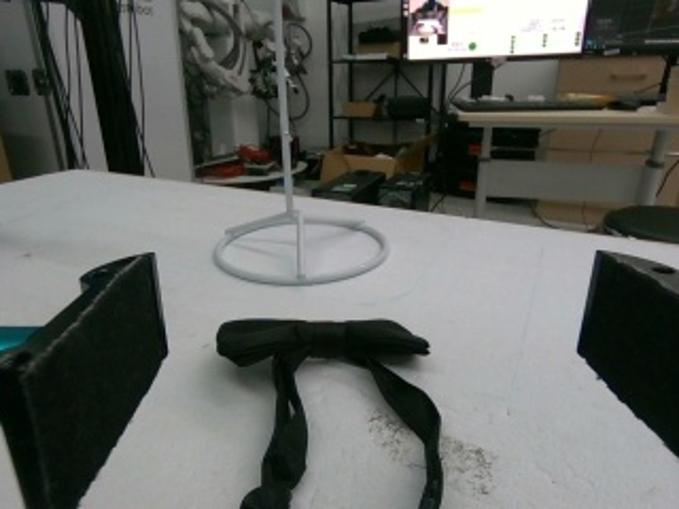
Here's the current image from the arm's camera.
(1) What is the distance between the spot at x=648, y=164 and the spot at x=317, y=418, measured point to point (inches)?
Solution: Best guess: 73 in.
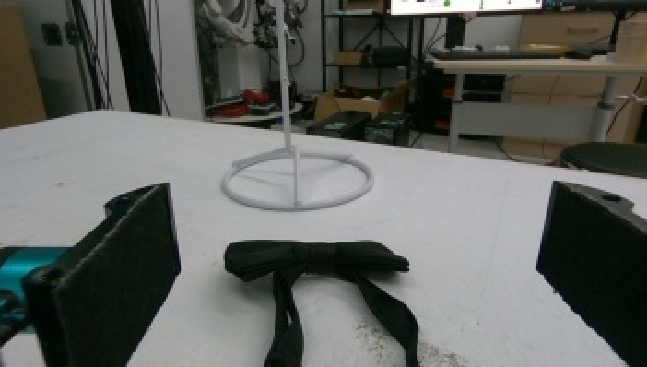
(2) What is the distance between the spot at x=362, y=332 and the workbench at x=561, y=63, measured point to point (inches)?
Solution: Best guess: 56 in.
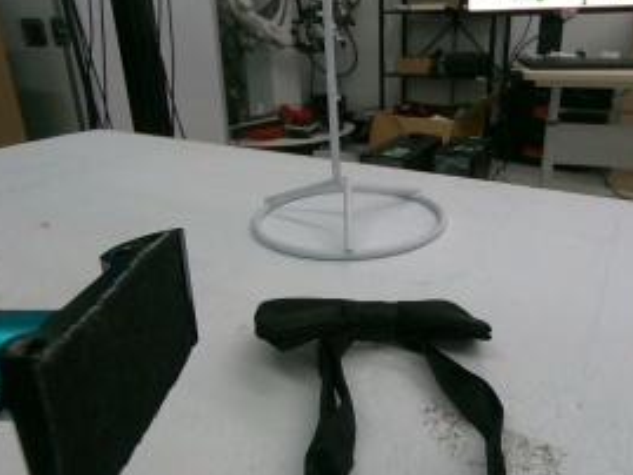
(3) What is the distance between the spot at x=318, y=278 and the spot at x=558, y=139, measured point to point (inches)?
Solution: Best guess: 67 in.
